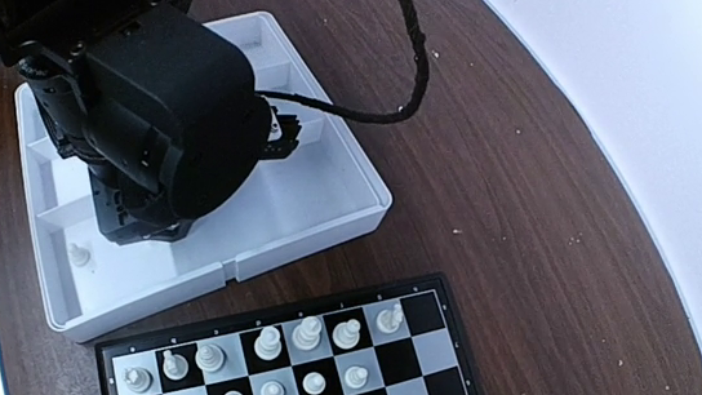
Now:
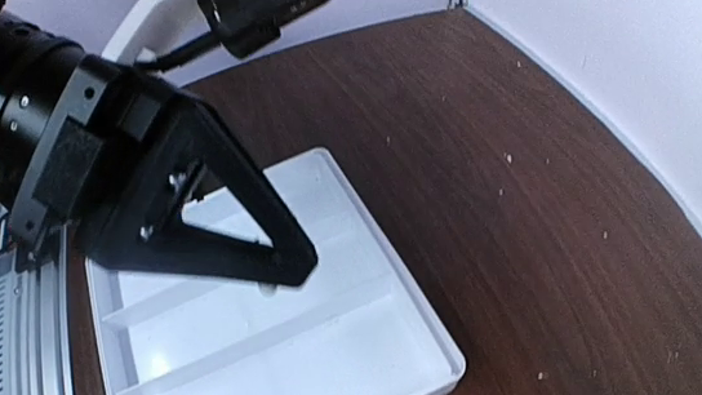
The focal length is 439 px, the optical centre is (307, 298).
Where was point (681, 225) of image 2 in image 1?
[587, 141]
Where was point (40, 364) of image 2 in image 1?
out of view
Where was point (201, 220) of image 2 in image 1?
hidden
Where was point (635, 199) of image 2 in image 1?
[547, 111]
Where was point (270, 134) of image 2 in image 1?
[211, 2]
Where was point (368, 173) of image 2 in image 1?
[303, 44]
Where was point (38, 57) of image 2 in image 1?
moved
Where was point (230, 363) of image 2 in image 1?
hidden
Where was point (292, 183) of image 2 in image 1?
[230, 42]
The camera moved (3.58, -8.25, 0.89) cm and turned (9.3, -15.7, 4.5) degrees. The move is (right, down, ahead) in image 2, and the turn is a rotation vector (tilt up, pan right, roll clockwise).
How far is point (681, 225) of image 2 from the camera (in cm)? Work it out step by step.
In image 1: (587, 141)
Lens distortion: too large to triangulate
Depth by eye ≈ 36.9 cm
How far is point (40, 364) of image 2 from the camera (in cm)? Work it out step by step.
In image 1: out of view, so can't triangulate
Depth by eye ≈ 41.3 cm
